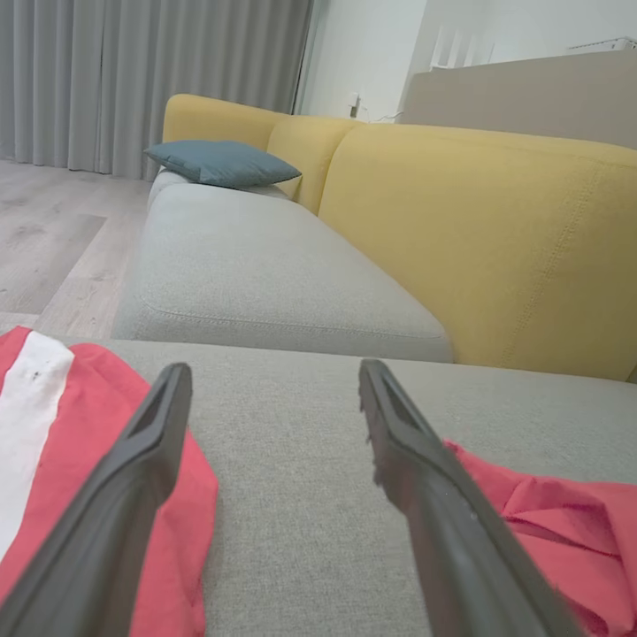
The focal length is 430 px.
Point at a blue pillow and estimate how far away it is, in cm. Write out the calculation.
Position in the image: (226, 165)
Endpoints: (158, 162), (291, 166)
Span in the image = √((291 - 158)² + (166 - 162)²) = 133 px
Real span ≈ 53.9 cm
Distance = focal length × real span / span in the image = 430 × 53.9 / 133 = 174.3 cm
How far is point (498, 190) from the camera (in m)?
0.74
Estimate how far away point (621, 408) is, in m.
0.51
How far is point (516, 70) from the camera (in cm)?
114.7
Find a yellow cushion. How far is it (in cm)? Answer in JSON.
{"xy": [533, 233], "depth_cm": 65.9}
